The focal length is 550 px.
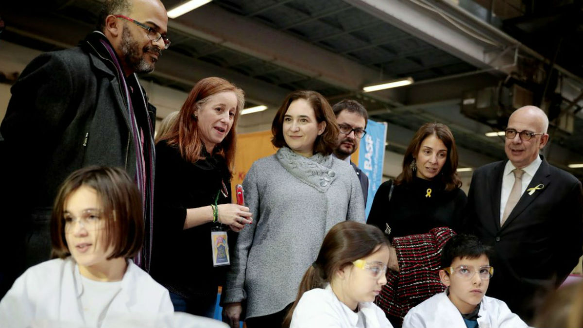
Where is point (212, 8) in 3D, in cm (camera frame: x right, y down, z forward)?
(-102, -200, 711)

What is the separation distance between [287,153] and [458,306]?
43.5 inches

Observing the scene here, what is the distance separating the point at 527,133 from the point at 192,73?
688 cm

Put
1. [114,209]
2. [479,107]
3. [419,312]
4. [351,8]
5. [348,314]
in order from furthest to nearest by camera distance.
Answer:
[479,107] → [351,8] → [419,312] → [348,314] → [114,209]

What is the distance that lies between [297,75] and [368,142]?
3725 millimetres

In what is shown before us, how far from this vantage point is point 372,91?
9.46m

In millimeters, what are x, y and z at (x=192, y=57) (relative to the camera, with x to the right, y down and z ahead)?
(-1635, -1751, 9117)

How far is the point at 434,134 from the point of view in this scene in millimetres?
2893

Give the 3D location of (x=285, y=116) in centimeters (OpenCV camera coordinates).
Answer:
(-3, -22, 254)

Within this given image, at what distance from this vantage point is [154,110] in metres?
2.30

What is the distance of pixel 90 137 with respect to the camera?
1791 millimetres

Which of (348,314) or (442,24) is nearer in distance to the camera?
(348,314)

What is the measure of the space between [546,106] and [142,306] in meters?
7.96

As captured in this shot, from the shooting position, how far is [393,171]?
1555cm

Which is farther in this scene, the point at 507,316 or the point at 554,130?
the point at 554,130

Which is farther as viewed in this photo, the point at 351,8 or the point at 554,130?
the point at 554,130

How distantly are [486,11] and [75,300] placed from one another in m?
7.15

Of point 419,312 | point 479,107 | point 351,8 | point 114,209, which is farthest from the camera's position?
point 479,107

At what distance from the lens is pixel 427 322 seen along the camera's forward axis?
2.47m

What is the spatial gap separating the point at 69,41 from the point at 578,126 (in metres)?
10.4

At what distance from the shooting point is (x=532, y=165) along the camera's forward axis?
119 inches

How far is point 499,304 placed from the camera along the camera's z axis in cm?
265

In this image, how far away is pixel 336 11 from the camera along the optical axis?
705 cm
